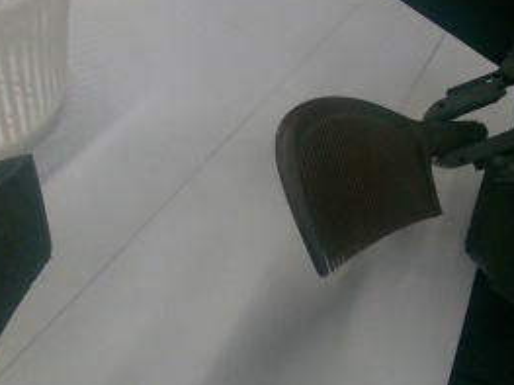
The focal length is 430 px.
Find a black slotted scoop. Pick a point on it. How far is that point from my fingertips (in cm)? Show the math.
Where the fingertips would meet: at (249, 190), depth ≈ 10.8 cm
Black slotted scoop: at (356, 151), depth ≈ 14.0 cm
Forward = object depth − fingertip depth = 14.0 − 10.8 = 3.2 cm
Right of the fingertips ≈ 3.7 cm
Down from the fingertips ≈ -1.4 cm
Straight-line distance = √(forward² + right² + down²) = √(3.2² + 3.7² + (-1.4)²) = 5.1 cm
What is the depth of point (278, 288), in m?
0.250
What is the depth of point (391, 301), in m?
0.271
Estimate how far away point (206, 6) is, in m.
0.357
